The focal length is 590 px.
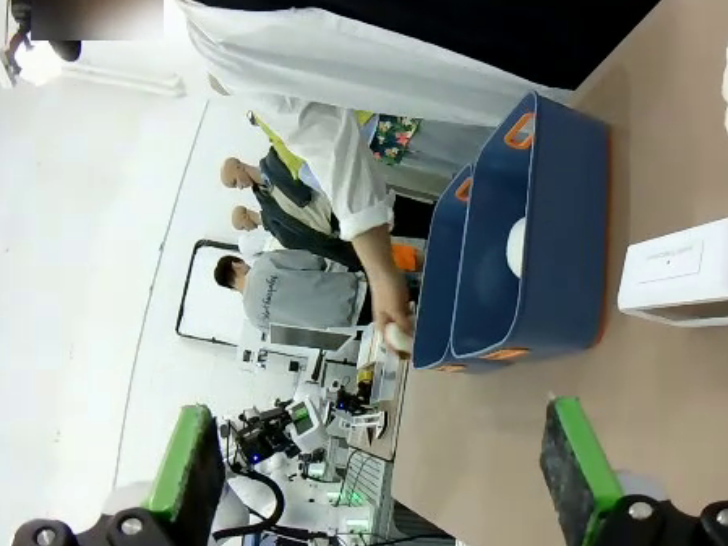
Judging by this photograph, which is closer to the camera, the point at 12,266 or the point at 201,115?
the point at 12,266

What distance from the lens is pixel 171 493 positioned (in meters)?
0.104

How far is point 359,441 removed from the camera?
2.609 meters

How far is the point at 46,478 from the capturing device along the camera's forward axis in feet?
14.088

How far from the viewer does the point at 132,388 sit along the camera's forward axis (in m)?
4.770

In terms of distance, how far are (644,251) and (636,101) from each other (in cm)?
25.3

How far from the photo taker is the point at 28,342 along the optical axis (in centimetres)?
451.0

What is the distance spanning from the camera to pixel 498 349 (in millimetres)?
553

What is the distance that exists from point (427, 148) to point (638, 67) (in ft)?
5.785

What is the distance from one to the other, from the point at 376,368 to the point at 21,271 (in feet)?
12.446

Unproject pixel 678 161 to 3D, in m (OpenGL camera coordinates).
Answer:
(0.269, 0.096, -0.450)

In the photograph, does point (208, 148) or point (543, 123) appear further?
point (208, 148)

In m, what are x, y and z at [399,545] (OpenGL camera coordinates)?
(0.112, -1.003, -2.013)

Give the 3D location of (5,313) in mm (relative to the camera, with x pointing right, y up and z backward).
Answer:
(-3140, -374, -4492)

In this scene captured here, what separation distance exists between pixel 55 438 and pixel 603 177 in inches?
197.95

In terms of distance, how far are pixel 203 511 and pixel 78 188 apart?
5.544 meters

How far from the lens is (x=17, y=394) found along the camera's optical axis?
4380 mm

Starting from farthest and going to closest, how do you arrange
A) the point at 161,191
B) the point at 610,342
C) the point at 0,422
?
the point at 161,191 → the point at 0,422 → the point at 610,342

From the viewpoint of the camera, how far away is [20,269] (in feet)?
15.153

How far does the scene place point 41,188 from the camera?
15.844 feet

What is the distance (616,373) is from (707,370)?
0.416ft

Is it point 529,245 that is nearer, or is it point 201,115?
point 529,245

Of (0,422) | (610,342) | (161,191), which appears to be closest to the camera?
(610,342)
